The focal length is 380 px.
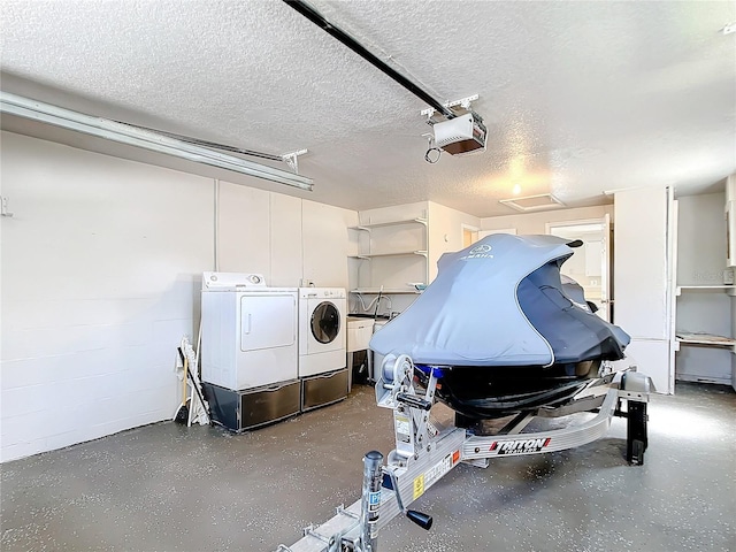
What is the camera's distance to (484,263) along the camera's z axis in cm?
242

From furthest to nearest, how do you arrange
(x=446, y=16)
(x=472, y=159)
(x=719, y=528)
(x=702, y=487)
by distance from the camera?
1. (x=472, y=159)
2. (x=702, y=487)
3. (x=719, y=528)
4. (x=446, y=16)

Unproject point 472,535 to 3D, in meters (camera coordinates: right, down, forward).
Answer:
(0.58, 1.44, 2.12)

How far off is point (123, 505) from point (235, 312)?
177 cm

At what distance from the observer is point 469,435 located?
7.45ft

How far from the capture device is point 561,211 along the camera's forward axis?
6398mm

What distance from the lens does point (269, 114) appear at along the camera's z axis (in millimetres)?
2875

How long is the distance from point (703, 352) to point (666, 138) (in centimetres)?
379

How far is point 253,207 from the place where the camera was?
500cm

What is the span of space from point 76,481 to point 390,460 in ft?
8.27

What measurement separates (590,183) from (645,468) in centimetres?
332

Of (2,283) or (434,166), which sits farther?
(434,166)

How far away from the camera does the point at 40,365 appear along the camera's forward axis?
129 inches

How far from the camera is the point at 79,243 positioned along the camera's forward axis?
138 inches

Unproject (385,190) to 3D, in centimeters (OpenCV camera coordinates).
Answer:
(24, -116, 517)

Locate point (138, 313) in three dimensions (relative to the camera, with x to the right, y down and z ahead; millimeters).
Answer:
(-2339, 381, 3898)

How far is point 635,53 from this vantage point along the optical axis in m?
2.11

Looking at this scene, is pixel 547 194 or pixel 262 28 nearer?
pixel 262 28

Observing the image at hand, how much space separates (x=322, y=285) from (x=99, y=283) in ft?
9.69

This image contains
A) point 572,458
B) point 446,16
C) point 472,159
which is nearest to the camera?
point 446,16

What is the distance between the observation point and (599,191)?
17.1 feet

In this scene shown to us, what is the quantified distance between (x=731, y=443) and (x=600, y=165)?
111 inches

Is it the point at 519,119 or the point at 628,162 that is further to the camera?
the point at 628,162
